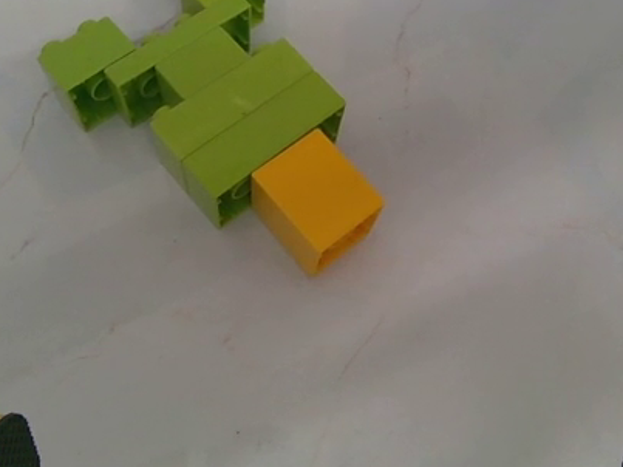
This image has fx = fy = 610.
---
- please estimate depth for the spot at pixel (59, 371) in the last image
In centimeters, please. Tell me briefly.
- Estimated at 21.7 centimetres.
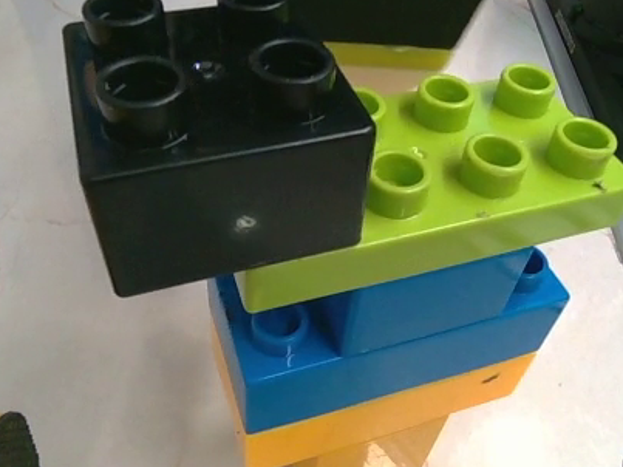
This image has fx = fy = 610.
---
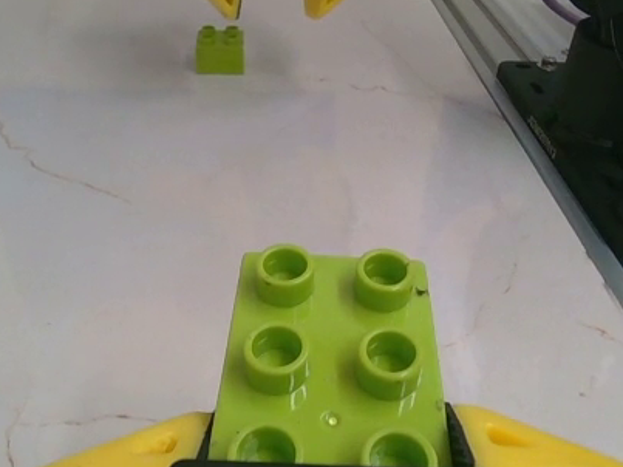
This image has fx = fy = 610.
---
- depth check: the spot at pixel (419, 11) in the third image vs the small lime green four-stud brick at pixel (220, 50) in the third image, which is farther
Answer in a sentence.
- That would be the spot at pixel (419, 11) in the third image.
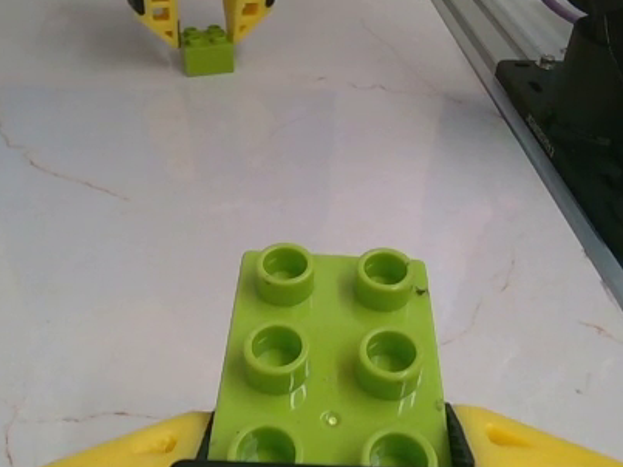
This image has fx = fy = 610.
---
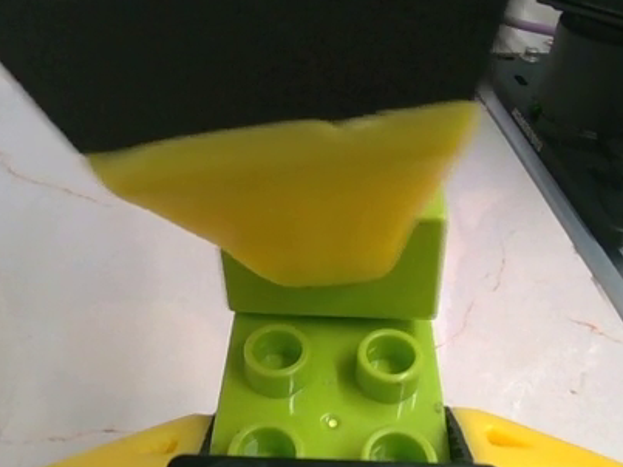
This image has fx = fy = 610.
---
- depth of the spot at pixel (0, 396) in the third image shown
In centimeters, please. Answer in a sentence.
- It's roughly 20.6 centimetres from the lens.
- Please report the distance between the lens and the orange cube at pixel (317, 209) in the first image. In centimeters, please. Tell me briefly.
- Close to 21.4 centimetres.
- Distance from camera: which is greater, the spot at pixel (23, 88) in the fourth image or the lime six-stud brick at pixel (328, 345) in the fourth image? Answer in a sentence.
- My answer is the spot at pixel (23, 88) in the fourth image.
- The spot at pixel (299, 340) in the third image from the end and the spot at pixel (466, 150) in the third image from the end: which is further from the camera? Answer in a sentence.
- The spot at pixel (466, 150) in the third image from the end is the farther one.
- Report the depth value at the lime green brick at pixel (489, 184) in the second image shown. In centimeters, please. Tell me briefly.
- Roughly 8.6 centimetres.
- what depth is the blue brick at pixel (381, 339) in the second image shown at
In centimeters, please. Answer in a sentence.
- It's roughly 10.1 centimetres from the lens.
